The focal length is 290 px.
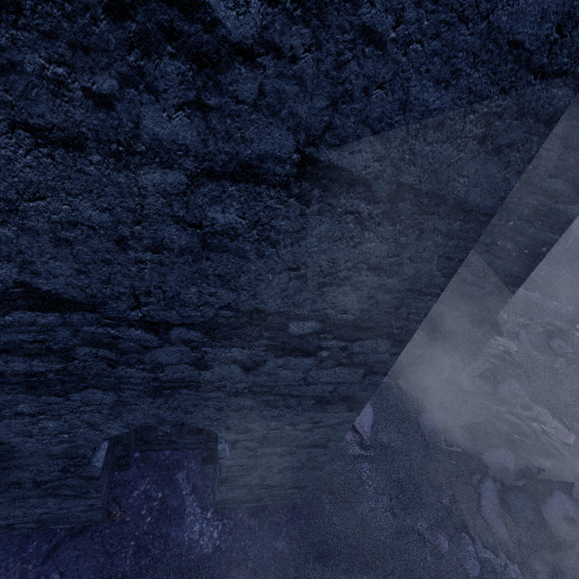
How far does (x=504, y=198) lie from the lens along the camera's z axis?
1644mm

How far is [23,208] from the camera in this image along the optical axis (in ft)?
4.03

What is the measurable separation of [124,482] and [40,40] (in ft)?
14.2

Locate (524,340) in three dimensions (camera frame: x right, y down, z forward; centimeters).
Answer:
(715, 156, 881)

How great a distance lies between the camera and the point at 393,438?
4.73m

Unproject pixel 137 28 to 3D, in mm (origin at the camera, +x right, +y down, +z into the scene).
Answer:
(-512, -876, 972)

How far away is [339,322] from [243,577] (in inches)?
130

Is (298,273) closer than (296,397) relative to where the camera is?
Yes

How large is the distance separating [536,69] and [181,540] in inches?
194

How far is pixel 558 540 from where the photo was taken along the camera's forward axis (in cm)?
409

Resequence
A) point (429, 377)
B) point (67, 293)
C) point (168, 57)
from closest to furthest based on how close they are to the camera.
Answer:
1. point (168, 57)
2. point (67, 293)
3. point (429, 377)

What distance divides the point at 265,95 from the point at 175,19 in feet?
1.20

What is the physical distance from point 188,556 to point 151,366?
2.62 m

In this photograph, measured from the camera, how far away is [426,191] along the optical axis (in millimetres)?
1527

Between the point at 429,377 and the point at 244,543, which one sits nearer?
the point at 244,543

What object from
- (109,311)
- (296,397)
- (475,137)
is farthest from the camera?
(296,397)

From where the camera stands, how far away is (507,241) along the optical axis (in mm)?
4293

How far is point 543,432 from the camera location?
216 inches

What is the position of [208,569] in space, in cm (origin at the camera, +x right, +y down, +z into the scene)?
(-89, 307, 318)

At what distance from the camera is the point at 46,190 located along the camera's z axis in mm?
1206

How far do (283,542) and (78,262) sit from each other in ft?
13.1

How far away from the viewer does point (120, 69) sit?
102cm

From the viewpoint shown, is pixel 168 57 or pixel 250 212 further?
pixel 250 212
